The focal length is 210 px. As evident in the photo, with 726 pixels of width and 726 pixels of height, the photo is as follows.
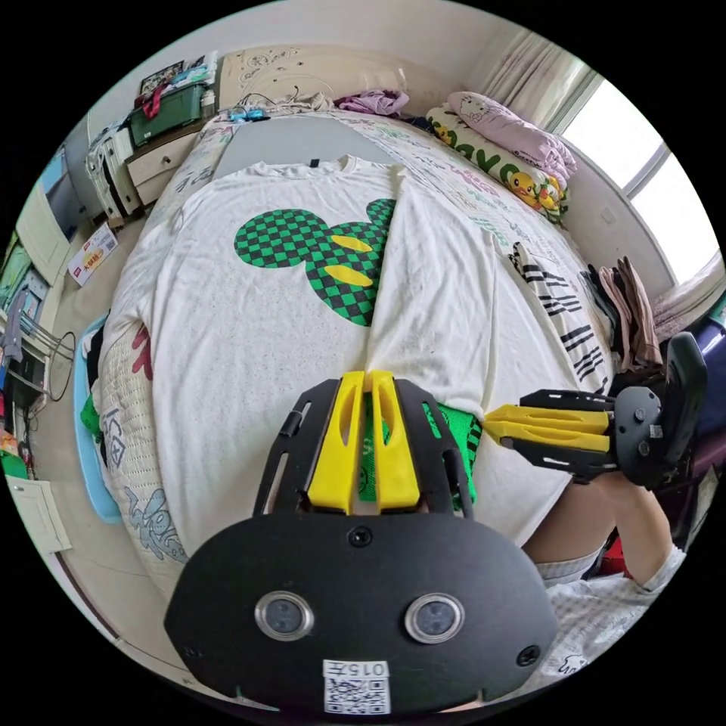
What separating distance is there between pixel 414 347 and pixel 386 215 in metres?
0.243

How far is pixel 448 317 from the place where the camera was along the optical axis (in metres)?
0.238

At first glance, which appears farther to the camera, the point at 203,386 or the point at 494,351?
the point at 494,351

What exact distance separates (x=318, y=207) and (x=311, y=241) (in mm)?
90

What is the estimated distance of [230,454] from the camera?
0.148 m

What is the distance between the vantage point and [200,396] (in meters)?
0.155

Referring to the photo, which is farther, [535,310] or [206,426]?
[535,310]

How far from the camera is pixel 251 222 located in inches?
9.10

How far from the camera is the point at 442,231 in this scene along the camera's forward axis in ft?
0.993

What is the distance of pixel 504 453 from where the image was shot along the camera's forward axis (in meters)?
0.205

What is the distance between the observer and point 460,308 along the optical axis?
0.250 m

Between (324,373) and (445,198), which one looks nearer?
(324,373)

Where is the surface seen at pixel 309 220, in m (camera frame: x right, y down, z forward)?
(-0.081, -0.213, 0.252)

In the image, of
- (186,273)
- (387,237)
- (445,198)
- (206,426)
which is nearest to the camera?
(206,426)

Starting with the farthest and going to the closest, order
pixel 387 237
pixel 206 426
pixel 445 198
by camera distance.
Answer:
pixel 445 198 → pixel 387 237 → pixel 206 426

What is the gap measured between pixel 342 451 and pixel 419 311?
191 mm

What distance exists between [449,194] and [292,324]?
21.32 inches

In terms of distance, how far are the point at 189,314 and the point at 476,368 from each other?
0.326m

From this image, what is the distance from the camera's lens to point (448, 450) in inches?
2.94

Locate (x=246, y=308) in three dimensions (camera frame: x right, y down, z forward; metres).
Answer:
(-0.123, -0.063, 0.192)

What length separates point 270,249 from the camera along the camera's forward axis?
221 mm

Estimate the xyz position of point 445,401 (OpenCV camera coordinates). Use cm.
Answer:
(7.2, 2.9, 18.3)

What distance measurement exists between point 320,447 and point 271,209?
1.135 feet
